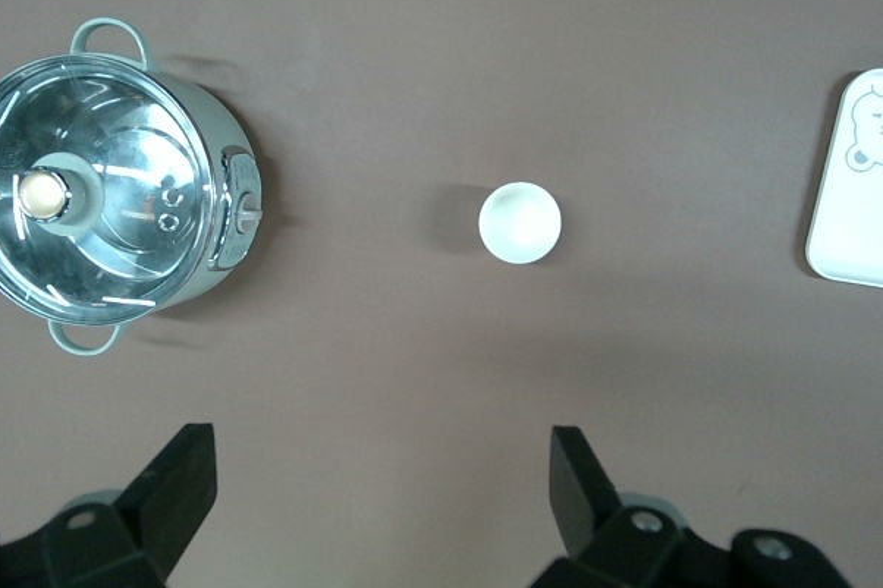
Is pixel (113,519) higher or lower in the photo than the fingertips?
lower

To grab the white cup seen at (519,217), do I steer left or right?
right

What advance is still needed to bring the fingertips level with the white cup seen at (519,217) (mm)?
about 396 mm

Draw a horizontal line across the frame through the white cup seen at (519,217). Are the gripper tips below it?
yes

